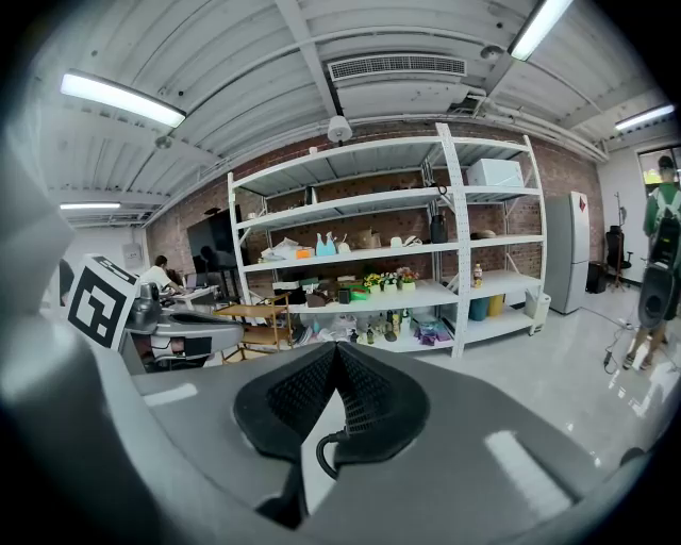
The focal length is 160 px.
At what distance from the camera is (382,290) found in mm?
1497

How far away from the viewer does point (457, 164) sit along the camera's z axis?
904 mm

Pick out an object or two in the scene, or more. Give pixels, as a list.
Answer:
- black cord [319,456]

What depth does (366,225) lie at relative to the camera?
172.8 cm

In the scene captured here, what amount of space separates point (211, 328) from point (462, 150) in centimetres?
185.0

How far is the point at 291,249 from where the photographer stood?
158.1 centimetres

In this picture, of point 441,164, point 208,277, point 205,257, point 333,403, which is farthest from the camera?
point 208,277

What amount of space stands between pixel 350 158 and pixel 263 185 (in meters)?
0.935

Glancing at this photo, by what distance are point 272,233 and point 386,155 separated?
1564 mm

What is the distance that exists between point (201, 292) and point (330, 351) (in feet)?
8.919

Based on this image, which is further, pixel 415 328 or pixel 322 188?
pixel 322 188

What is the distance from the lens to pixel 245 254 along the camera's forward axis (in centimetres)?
157.3

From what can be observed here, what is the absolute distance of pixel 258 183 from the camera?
4.547 ft

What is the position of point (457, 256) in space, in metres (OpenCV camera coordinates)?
(1.320, -0.172, 1.611)

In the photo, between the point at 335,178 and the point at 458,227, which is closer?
the point at 458,227

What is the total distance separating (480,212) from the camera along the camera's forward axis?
4.783 ft

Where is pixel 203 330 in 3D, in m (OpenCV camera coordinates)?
(-0.139, 0.060, 0.128)

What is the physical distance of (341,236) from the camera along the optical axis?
5.927 ft
